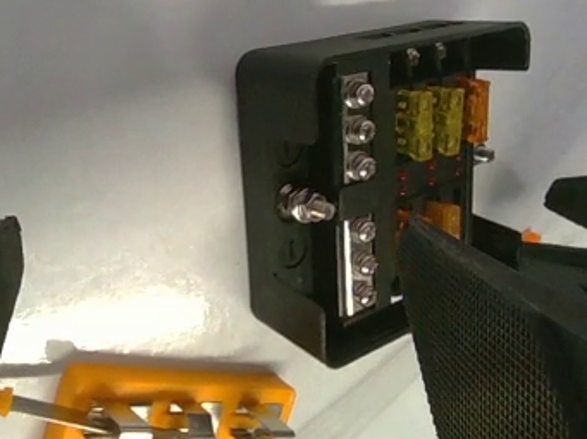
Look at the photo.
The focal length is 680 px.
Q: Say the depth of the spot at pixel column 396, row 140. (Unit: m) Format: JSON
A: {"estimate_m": 0.192}
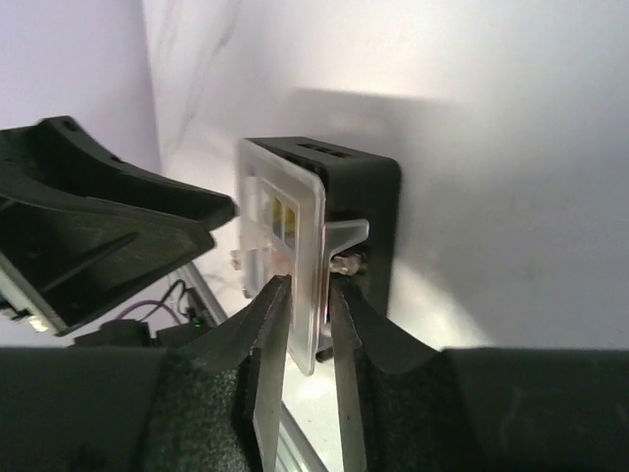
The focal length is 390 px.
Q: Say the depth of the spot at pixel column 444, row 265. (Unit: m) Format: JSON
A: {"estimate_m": 0.138}
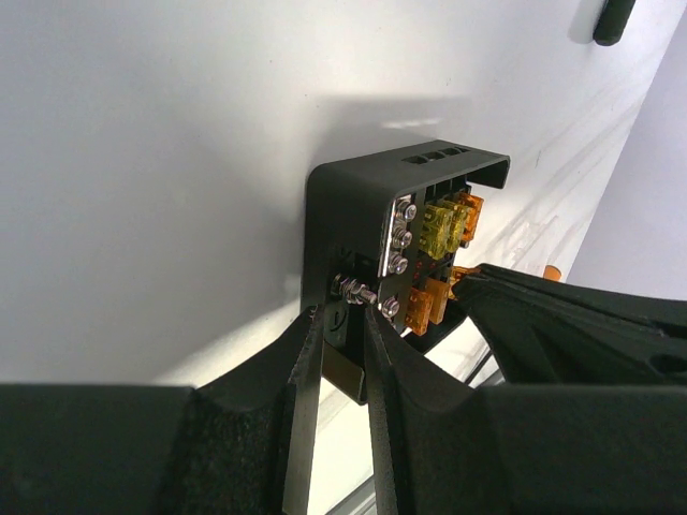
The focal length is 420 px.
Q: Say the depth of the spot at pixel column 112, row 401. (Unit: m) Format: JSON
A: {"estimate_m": 0.036}
